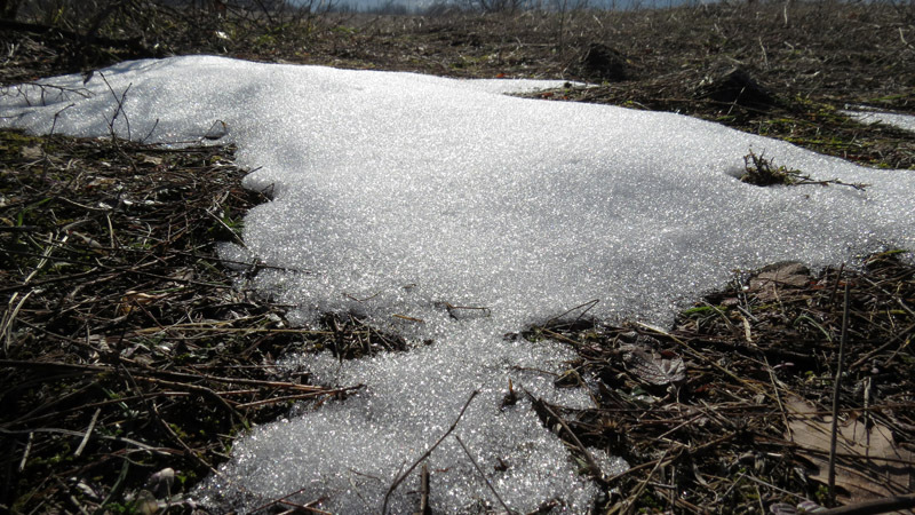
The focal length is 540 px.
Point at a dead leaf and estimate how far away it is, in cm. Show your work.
Position in the image: (654, 366)
Endpoints: (623, 357), (685, 375)
Apparent size = √((685 − 623)² + (375 − 357)²) = 65 px
Physical size ≈ 6.3 cm
Distance from the camera = focal length × physical size ÷ apparent size = 540 × 6.3 ÷ 65 = 52.3 cm
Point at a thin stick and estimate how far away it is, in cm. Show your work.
Position in the image: (836, 394)
Endpoints: (832, 501), (848, 282)
Apparent size = √((848 − 832)² + (501 − 282)²) = 220 px
Physical size ≈ 16.0 cm
Distance from the camera = focal length × physical size ÷ apparent size = 540 × 16.0 ÷ 220 = 39.3 cm
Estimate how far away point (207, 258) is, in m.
0.625
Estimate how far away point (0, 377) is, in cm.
44.2
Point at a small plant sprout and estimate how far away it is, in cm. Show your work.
Position in the image: (781, 174)
Endpoints: (744, 167), (866, 187)
Apparent size = √((866 − 744)² + (187 − 167)²) = 124 px
Physical size ≈ 18.2 cm
Distance from the camera = focal length × physical size ÷ apparent size = 540 × 18.2 ÷ 124 = 79.3 cm
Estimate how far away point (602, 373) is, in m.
0.526
